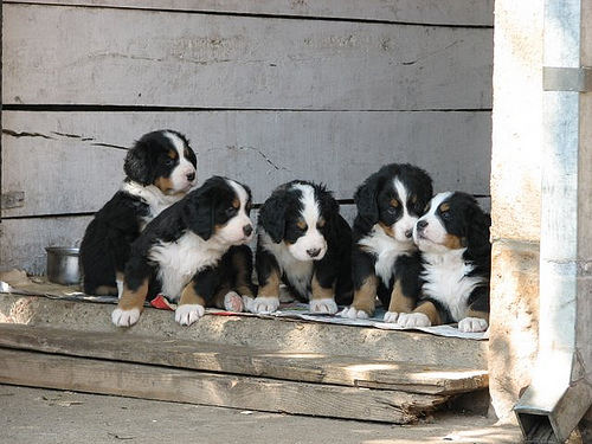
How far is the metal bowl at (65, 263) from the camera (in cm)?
718.8
